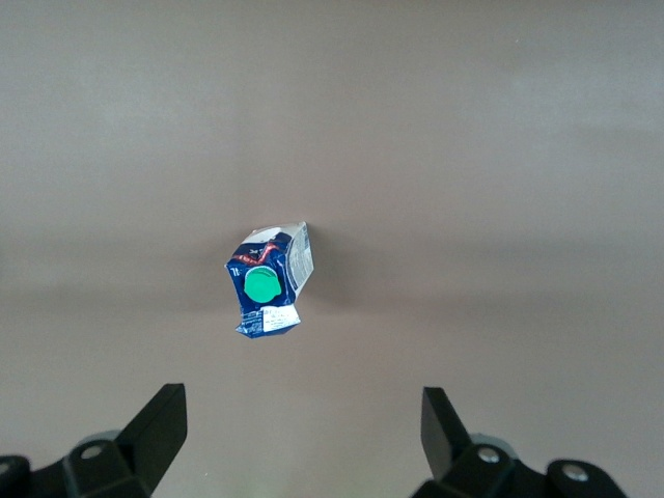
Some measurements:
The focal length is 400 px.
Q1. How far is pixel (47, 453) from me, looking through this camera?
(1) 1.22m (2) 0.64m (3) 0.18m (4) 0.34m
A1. 2

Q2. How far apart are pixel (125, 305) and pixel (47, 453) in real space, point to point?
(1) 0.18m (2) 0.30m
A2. 2

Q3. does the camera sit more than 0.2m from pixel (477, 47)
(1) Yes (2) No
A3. 1

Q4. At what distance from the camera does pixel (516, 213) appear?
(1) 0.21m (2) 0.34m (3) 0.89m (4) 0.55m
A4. 4

